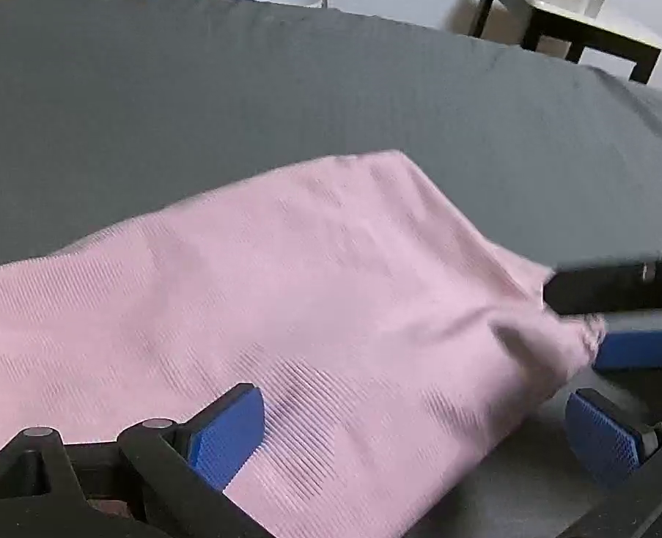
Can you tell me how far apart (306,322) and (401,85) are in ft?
0.846

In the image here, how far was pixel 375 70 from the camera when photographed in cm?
40.8

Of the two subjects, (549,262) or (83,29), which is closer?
(549,262)

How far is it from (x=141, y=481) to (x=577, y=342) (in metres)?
0.184

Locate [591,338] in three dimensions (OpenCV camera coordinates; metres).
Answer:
(0.110, 0.030, 0.219)

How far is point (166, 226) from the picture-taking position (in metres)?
0.212

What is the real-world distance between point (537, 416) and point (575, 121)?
30.7cm

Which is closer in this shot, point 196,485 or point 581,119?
point 196,485

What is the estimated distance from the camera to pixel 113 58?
364mm

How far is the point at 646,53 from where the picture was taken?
1.124 meters

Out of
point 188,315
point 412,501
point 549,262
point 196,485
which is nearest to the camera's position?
point 196,485

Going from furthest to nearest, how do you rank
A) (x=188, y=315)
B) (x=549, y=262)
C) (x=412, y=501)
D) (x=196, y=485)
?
1. (x=549, y=262)
2. (x=188, y=315)
3. (x=412, y=501)
4. (x=196, y=485)

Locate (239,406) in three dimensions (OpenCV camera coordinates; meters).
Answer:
(-0.022, 0.032, 0.127)

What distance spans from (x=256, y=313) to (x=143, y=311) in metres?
0.041

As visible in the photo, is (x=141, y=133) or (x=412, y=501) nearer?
(x=412, y=501)

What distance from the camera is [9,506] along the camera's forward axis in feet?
0.227

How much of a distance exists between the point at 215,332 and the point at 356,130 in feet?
0.626

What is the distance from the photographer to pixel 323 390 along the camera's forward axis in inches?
6.66

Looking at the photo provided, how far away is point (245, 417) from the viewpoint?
129 mm

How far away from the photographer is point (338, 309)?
208 millimetres

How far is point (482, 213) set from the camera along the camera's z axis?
293 mm

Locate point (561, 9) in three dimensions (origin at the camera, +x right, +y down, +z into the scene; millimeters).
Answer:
(496, -584, 1074)

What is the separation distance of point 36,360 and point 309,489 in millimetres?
96
